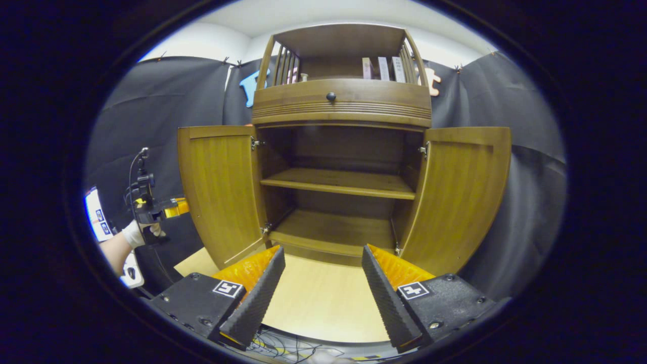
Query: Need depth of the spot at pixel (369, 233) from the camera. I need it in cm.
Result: 71.4 cm
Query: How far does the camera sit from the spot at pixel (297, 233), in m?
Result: 0.702 m
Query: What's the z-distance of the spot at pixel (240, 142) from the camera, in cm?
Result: 44.2 cm
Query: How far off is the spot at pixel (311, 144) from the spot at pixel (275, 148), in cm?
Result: 25.2 cm
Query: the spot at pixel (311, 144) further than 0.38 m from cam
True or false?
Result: True
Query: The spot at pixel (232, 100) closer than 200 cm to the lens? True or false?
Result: True
